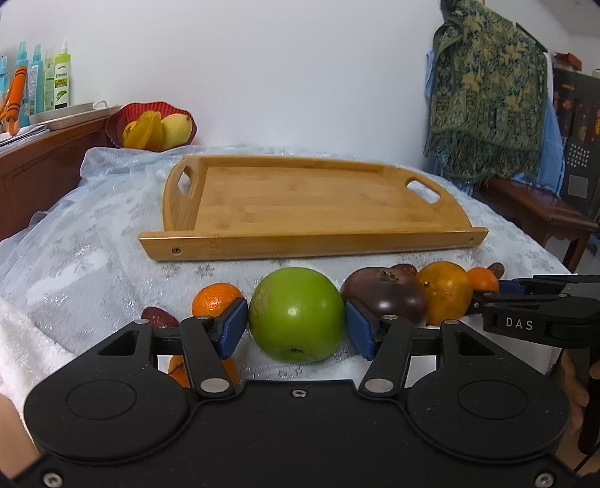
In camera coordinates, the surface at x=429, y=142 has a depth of 76 cm.
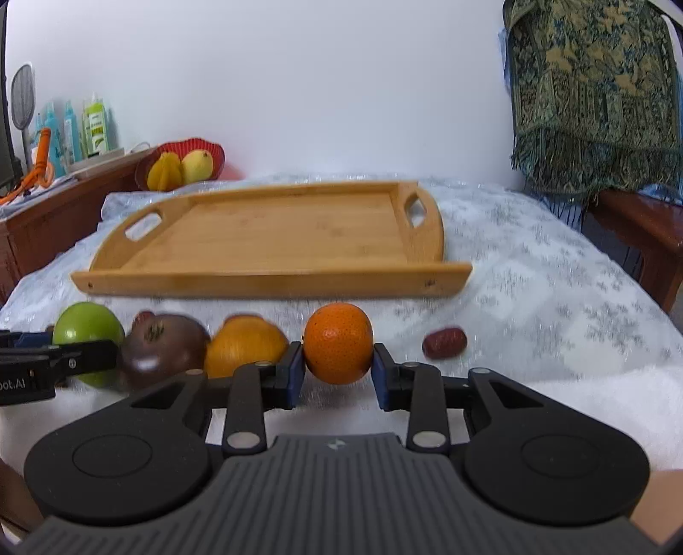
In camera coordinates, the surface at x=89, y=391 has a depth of 15 cm.
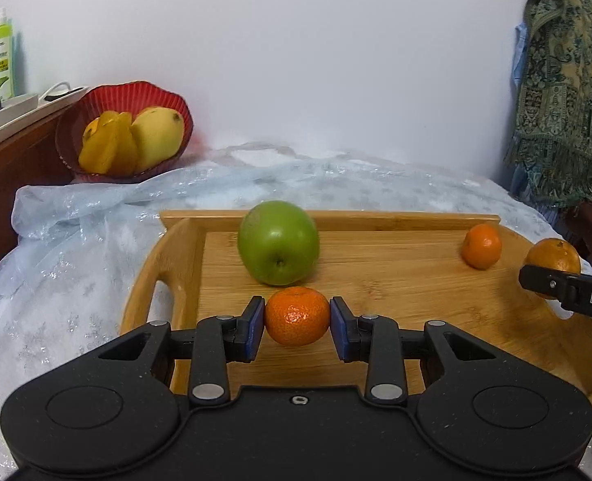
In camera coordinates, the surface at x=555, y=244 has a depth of 17 cm.
